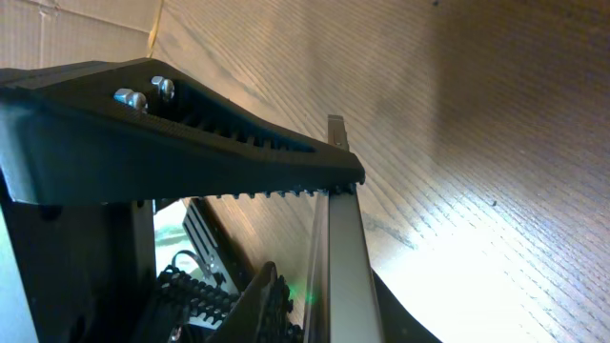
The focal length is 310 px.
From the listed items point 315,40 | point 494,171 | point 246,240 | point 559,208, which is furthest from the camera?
point 246,240

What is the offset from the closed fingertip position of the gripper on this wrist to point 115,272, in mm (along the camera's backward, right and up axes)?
(-12, -65, -1)

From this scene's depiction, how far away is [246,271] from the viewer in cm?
41.3

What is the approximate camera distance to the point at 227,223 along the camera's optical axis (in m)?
0.452

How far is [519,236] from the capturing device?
0.644 ft

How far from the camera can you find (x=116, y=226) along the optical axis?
4.03 inches

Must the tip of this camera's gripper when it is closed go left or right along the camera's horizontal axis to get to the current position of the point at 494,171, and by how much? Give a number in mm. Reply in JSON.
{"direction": "right", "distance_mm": 129}

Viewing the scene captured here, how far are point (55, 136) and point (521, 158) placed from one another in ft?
0.759

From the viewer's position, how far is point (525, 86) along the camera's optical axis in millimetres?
193

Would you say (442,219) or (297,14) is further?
(297,14)

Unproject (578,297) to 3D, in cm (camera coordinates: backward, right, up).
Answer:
(-17.7, 15.9, -7.4)

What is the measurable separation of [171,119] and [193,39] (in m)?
0.500

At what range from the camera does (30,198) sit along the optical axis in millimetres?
52

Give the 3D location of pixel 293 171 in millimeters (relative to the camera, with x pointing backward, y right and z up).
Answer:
(-76, -2, 0)

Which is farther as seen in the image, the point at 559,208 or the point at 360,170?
the point at 559,208

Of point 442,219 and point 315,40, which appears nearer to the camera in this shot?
point 442,219

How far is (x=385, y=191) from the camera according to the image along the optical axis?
0.265 metres

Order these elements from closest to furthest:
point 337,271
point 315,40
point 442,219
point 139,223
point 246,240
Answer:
point 337,271 < point 139,223 < point 442,219 < point 315,40 < point 246,240

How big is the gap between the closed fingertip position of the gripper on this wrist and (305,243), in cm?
24.5

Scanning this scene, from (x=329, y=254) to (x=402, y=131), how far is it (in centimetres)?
20.4

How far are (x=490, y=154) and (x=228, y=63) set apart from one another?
0.359 m

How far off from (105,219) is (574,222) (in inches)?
9.22

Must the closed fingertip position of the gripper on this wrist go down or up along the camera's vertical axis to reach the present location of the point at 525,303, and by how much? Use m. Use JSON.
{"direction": "down", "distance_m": 0.050}

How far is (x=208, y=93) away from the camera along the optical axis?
9.5 centimetres

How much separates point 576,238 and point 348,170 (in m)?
0.176

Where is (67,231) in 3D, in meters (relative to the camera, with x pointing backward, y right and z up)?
(-0.071, -0.055, -0.014)

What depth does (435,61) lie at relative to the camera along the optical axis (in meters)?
0.233
